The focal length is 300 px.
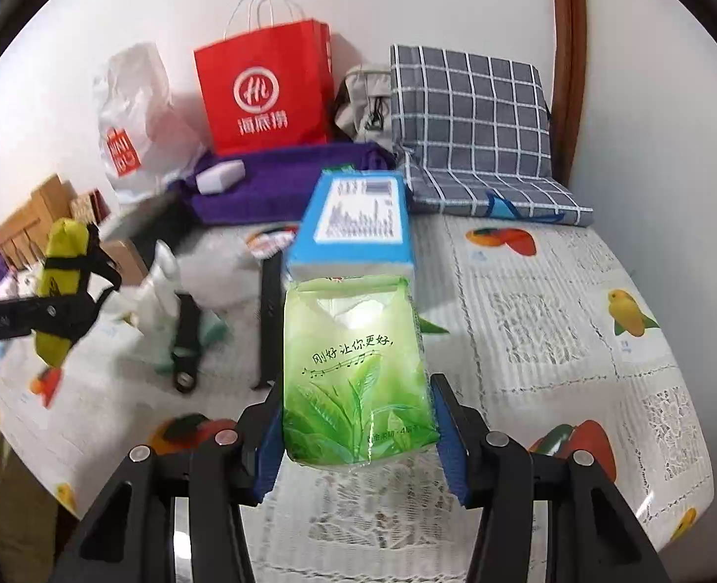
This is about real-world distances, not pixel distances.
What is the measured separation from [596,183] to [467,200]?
0.372 metres

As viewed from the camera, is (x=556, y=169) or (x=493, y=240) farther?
(x=556, y=169)

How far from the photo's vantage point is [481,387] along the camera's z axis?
18.4 centimetres

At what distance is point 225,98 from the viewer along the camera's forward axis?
432 millimetres

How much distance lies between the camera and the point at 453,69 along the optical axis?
36.1 cm

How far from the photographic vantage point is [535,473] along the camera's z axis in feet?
0.195

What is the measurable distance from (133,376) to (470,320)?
0.288 meters

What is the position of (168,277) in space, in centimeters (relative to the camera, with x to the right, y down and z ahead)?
(-15.5, -1.3, 21.4)

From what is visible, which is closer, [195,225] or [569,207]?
[569,207]

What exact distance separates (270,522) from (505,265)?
0.950 ft

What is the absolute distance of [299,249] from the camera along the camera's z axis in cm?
21.5

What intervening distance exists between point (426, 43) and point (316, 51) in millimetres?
229

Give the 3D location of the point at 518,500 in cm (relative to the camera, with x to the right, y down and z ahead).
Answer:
(3.5, 4.5, 4.8)

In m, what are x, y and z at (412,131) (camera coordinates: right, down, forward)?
(0.079, -0.236, 0.400)

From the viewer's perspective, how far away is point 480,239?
30.6 cm

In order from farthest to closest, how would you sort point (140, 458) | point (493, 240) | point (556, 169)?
point (556, 169), point (493, 240), point (140, 458)

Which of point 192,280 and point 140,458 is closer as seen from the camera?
point 140,458

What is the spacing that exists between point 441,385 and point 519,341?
142 mm

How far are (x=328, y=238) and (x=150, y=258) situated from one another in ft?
0.758

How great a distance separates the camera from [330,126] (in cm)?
48.8

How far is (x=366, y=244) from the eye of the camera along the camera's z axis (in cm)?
21.3

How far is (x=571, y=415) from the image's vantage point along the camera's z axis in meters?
0.156

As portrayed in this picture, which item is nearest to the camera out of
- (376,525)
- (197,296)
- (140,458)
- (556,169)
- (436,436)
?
(140,458)
